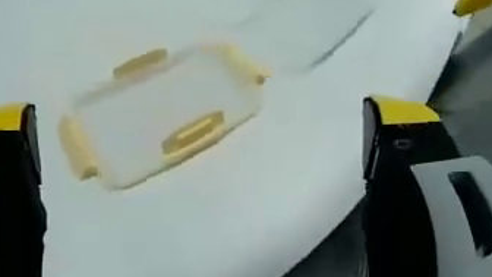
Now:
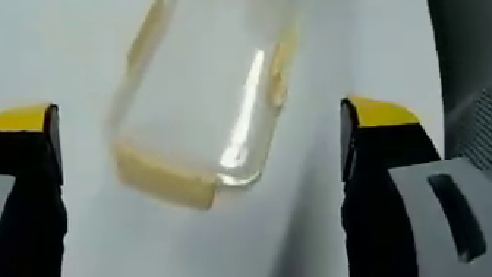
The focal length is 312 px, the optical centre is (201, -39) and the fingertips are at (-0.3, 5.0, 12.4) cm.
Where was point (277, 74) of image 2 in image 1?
[181, 139]
